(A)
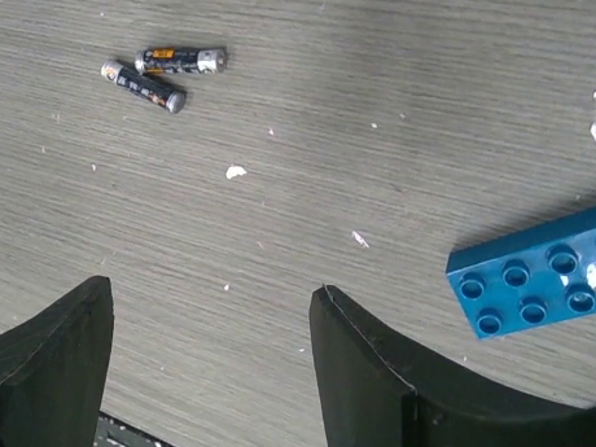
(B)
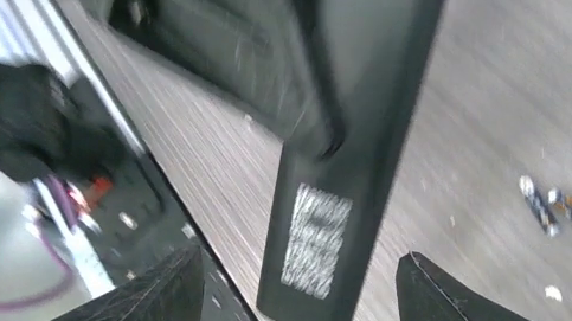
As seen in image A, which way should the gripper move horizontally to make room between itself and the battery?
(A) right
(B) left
A

